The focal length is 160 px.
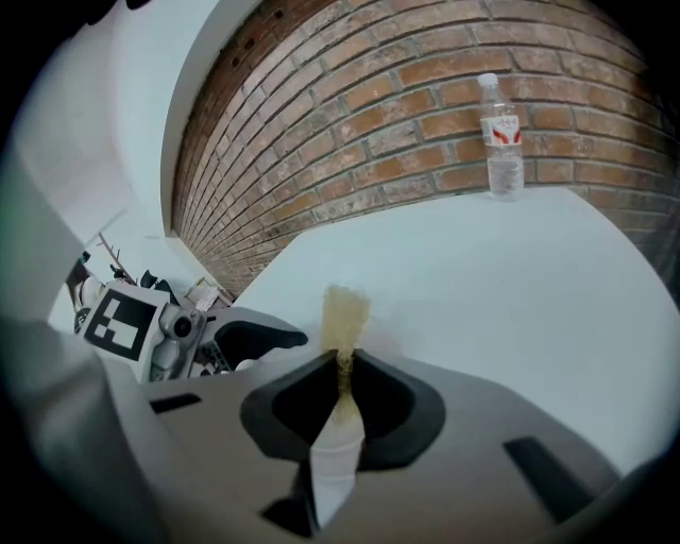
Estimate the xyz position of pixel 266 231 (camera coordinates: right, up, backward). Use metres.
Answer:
(-0.363, 0.189, -0.679)

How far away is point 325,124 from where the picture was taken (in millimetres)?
305

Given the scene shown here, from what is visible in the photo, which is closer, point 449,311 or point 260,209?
point 449,311

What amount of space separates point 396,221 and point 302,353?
0.31 meters

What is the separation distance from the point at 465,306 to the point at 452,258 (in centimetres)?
7.8

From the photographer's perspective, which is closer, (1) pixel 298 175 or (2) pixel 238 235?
(1) pixel 298 175

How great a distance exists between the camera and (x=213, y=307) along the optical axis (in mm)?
1554

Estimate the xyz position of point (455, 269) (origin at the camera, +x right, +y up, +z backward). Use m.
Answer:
(0.135, 0.004, -0.174)

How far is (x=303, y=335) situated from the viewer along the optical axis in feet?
0.54

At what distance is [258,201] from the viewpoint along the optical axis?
0.57 m

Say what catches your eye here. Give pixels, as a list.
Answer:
- yellow mesh scrubber (345, 313)
- clear water bottle (502, 139)

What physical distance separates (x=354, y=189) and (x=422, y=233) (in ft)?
0.78

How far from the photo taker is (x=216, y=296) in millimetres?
1602

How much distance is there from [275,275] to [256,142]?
436 millimetres

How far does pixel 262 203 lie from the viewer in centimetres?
56.7

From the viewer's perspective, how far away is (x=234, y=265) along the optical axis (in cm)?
115.1

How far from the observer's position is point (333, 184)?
16.37 inches

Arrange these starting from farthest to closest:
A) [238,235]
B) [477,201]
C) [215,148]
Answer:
[238,235], [215,148], [477,201]
